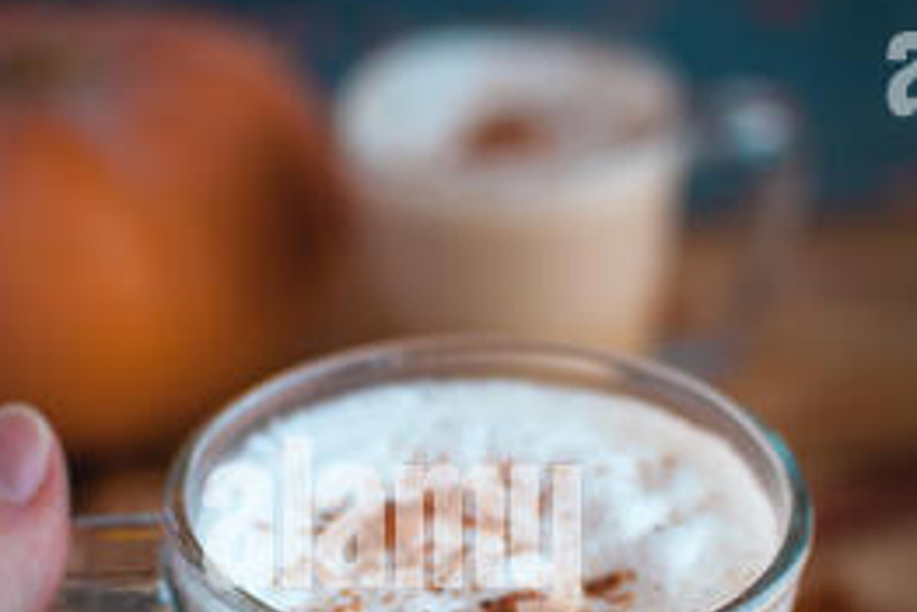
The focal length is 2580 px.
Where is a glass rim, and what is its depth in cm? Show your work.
Position in the image: (495, 365)
Edge pixels: (173, 477), (810, 519)
Size in pixels = sqrt((810 - 173)^2 + (519 - 477)^2) = 638 px
Actual size: about 9.4 cm
Distance from the camera = focal length * actual size / size in pixels = 2580 * 9.4 / 638 = 38.0 cm
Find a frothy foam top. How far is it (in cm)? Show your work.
Position in the image: (484, 428)
Edge pixels: (197, 512), (771, 519)
Size in pixels = sqrt((771 - 197)^2 + (519 - 512)^2) = 574 px
Actual size: about 7.9 cm
Distance from the camera = focal length * actual size / size in pixels = 2580 * 7.9 / 574 = 35.5 cm
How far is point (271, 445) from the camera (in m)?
0.370
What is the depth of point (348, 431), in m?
0.372
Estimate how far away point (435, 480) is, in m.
0.359
